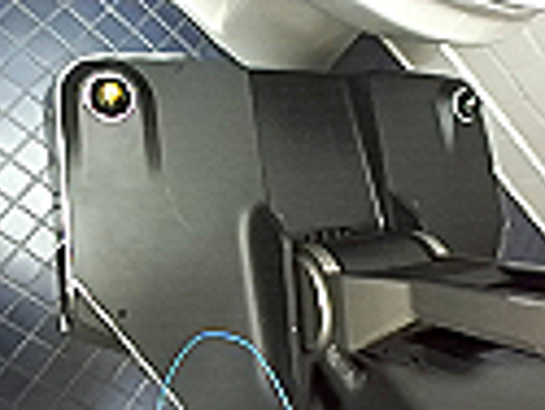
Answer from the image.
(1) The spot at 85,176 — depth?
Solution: It's roughly 39.8 cm from the lens.
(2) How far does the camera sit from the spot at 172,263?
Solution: It's 41.7 cm away.
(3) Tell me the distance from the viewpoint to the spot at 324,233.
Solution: The depth is 53.3 cm.
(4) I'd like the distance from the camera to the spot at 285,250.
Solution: The spot at 285,250 sits about 42.7 cm away.
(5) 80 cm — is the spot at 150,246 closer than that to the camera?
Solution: yep
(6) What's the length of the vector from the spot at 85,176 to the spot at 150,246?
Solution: Roughly 9.9 cm in a straight line.
